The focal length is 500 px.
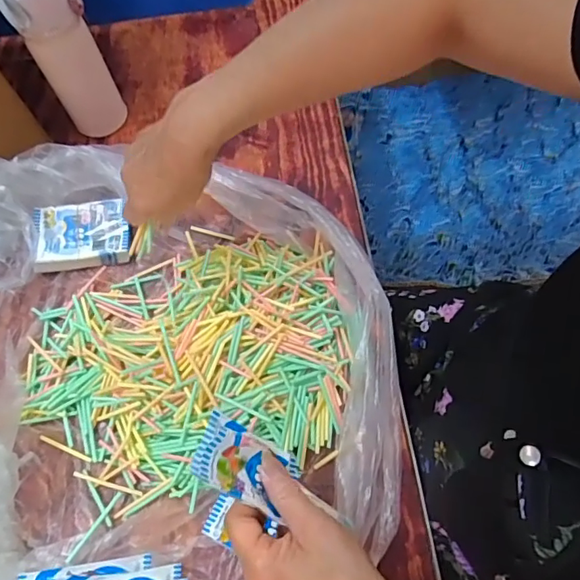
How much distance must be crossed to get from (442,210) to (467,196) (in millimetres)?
55

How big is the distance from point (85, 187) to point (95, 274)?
9.7 centimetres

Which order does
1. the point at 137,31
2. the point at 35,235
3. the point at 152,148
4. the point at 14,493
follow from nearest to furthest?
the point at 152,148
the point at 14,493
the point at 35,235
the point at 137,31

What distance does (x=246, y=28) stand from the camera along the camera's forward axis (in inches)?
28.69

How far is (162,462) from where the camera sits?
0.47m

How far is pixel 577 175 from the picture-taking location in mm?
864

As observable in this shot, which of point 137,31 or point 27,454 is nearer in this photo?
point 27,454

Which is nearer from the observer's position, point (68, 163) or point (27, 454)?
point (27, 454)

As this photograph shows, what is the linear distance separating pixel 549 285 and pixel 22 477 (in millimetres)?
473

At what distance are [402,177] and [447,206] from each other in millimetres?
100

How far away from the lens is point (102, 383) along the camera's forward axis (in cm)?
49.5

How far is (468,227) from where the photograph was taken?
85.1cm

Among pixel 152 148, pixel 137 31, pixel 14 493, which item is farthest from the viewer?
pixel 137 31

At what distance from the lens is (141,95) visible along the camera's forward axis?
2.210ft

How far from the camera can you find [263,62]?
33.6cm

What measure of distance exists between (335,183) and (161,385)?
0.31m

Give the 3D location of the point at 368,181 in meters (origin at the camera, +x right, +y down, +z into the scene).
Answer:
(0.143, -0.197, 0.903)

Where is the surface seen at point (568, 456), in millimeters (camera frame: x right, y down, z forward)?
(144, 86, 257)

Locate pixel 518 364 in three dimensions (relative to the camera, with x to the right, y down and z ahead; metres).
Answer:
(0.154, 0.050, 0.334)

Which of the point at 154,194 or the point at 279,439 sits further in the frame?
the point at 279,439

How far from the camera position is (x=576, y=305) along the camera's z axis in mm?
300

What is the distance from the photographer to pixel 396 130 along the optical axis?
94.8cm

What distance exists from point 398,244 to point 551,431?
584 millimetres
